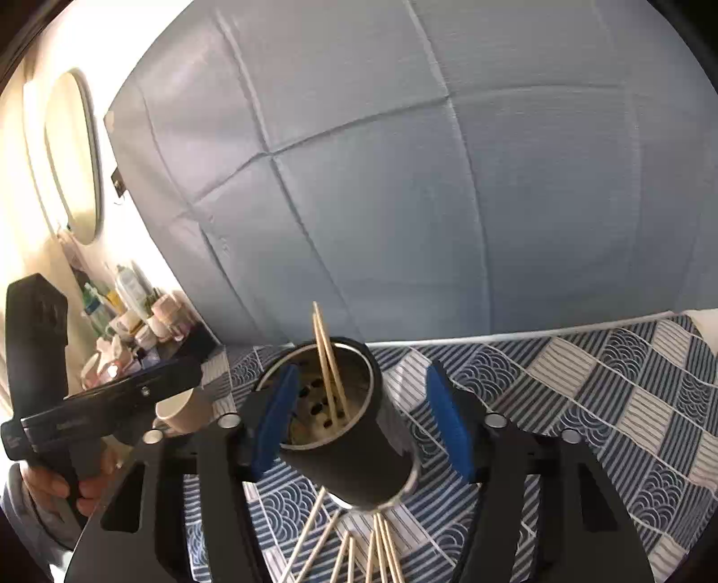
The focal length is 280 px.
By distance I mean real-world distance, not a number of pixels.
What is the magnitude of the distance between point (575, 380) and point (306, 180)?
409mm

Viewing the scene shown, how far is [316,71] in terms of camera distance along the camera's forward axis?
0.687 ft

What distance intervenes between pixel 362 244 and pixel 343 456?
236mm

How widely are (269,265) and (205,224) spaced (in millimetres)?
133

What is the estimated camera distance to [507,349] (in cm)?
33.6

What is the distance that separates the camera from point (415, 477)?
24.6cm

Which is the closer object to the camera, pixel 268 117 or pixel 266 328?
pixel 268 117

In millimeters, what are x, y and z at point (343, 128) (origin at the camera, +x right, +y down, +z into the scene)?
(-16, -174, 244)

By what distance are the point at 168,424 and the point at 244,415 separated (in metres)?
0.424

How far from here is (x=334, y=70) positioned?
0.206m

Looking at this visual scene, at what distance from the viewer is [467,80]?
18.0 centimetres

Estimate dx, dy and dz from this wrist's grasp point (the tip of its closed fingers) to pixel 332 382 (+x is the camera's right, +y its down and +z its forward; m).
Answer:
(-0.024, 0.037, 0.105)

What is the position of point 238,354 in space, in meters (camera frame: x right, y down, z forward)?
(-0.254, 0.119, 0.538)

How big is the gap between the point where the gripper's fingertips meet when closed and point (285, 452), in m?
0.087

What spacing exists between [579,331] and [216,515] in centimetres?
43.2

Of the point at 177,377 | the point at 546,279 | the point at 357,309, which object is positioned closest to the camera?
the point at 177,377

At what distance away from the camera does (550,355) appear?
0.299 m

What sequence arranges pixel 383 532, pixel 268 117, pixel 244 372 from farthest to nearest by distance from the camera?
pixel 244 372 > pixel 268 117 > pixel 383 532

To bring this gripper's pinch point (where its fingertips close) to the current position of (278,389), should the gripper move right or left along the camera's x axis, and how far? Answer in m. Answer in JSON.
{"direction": "left", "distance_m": 0.031}

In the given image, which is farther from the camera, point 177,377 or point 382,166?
point 382,166

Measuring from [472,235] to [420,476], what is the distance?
0.875 feet

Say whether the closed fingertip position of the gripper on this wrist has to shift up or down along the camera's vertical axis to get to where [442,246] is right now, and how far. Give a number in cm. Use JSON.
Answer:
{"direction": "up", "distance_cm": 9.5}

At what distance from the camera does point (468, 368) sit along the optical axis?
339 millimetres

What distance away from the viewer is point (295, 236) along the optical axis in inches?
13.60

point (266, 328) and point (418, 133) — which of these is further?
point (266, 328)

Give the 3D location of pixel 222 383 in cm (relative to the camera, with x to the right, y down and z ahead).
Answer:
(-27.0, 16.8, 48.1)

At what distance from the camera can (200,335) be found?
1.877 ft
